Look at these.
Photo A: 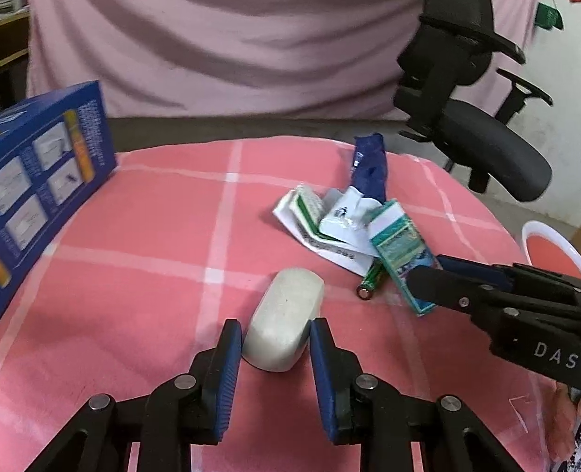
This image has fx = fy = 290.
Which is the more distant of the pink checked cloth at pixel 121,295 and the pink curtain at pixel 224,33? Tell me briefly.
The pink curtain, I'd say.
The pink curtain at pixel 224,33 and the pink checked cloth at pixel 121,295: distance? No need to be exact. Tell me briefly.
88 cm
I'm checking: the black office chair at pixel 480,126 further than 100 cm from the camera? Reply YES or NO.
NO
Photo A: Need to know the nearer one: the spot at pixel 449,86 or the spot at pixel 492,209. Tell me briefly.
The spot at pixel 449,86, by the look of it.
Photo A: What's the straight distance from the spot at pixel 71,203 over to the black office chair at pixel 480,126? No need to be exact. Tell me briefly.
roughly 74 cm
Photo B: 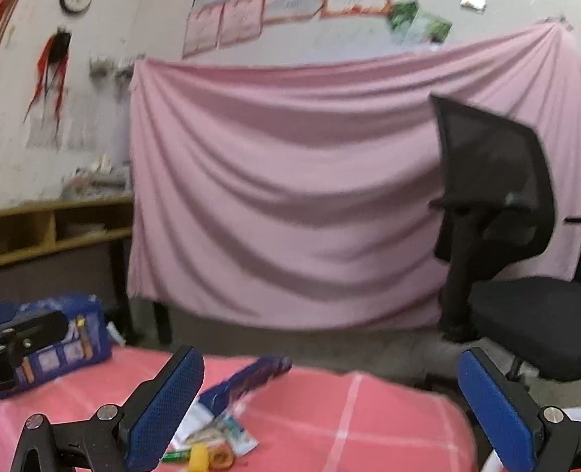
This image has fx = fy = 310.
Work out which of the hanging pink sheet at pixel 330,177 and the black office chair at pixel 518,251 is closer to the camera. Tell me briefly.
Closer: the black office chair
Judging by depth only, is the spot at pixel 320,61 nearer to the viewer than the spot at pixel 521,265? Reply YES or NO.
NO
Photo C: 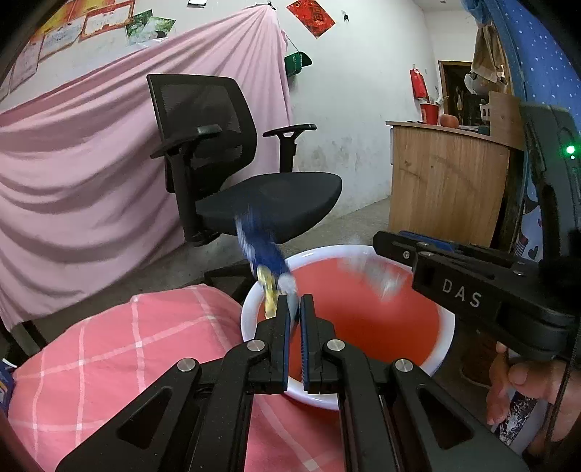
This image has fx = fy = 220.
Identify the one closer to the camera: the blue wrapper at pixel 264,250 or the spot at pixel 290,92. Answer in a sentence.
The blue wrapper at pixel 264,250 is the nearer one.
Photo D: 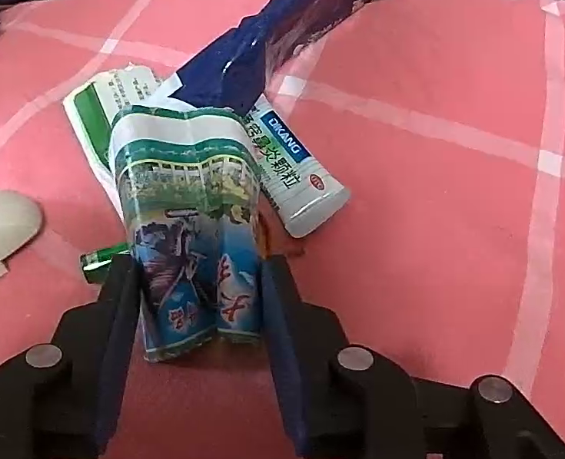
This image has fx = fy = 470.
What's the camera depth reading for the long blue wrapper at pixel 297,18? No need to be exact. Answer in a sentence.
The long blue wrapper at pixel 297,18 sits about 16 cm away.
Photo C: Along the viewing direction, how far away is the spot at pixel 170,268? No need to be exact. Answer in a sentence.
I'd estimate 103 cm.
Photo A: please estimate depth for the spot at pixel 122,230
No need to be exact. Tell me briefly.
Looks like 15 cm.
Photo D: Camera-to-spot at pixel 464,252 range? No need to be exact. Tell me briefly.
Estimated at 14 cm.
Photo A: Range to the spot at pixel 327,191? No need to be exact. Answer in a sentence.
I'd estimate 22 cm.
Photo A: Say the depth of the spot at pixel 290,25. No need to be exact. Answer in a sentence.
It's 71 cm away.
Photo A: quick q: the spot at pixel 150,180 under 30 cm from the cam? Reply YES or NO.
YES
